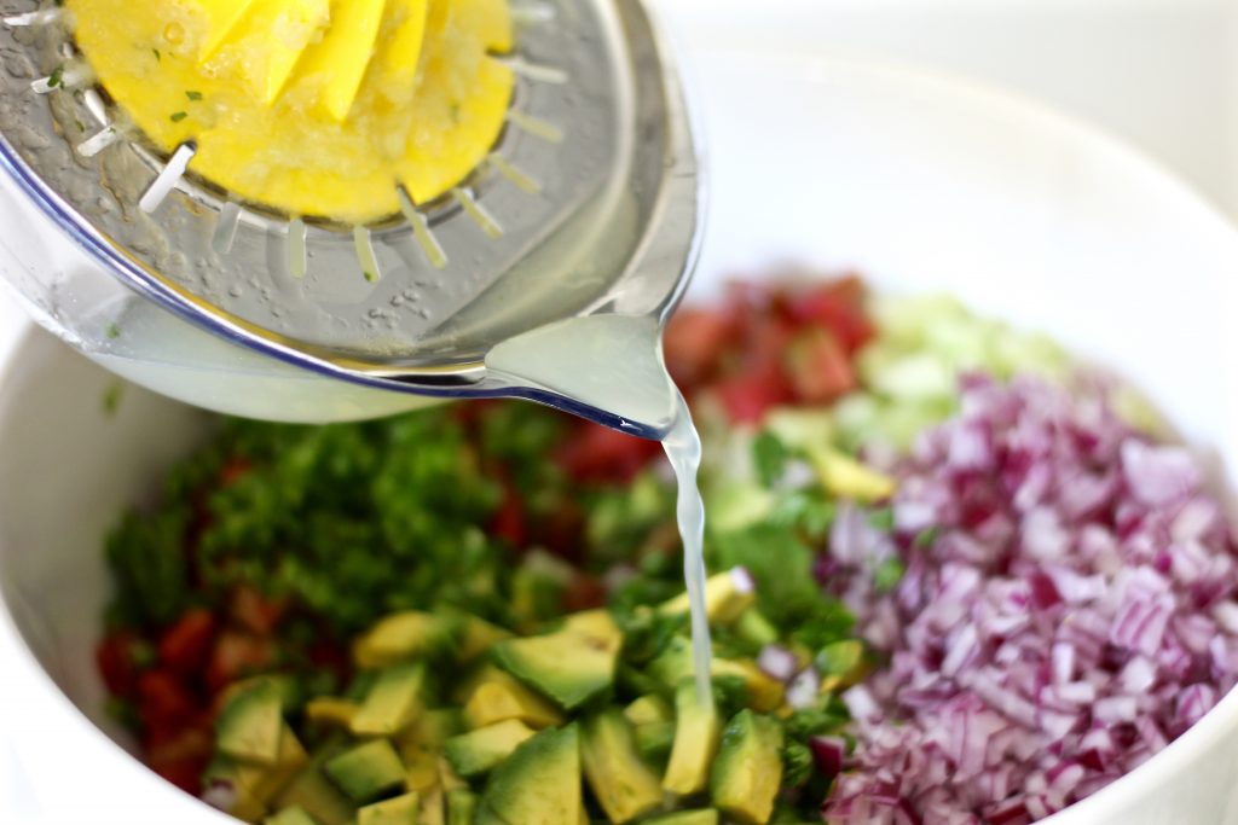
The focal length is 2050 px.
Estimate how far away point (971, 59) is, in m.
0.458
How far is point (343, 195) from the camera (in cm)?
29.3
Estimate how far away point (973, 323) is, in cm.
38.6
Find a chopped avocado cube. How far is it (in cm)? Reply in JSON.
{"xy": [566, 658], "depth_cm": 31.8}
